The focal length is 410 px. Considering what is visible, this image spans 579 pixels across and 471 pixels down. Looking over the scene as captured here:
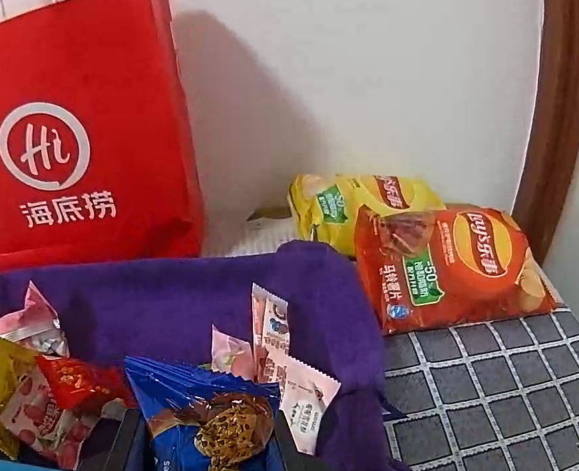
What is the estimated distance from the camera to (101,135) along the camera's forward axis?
0.296 m

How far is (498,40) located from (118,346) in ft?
1.807

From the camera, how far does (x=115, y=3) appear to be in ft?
0.793

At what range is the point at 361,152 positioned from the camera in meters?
0.492

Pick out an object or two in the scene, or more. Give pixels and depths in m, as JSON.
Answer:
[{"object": "pink wrapped snack", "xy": [27, 324], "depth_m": 0.265}, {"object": "red paper bag", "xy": [64, 131], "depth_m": 0.285}, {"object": "purple cloth tray", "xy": [170, 291], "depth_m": 0.346}, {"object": "yellow packet", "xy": [0, 391], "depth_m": 0.215}, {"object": "red packet", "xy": [80, 384], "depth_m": 0.227}]

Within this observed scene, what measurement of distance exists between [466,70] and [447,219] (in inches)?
9.13

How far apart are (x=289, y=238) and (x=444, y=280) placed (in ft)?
0.585

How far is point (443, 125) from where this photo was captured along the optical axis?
0.488 m

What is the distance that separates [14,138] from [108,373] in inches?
8.28

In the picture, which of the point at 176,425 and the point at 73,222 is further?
the point at 73,222

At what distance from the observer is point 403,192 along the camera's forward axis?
0.425 m

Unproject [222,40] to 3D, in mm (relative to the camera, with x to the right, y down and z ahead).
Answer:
(-59, -207, 392)

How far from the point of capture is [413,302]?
321mm

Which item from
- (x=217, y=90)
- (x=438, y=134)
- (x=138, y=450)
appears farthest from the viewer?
(x=438, y=134)

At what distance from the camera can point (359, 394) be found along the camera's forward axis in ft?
0.812

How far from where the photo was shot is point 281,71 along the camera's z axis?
423mm

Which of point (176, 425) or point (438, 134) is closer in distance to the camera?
point (176, 425)

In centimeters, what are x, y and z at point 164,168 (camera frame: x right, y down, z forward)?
(-10.1, -5.8, 32.7)
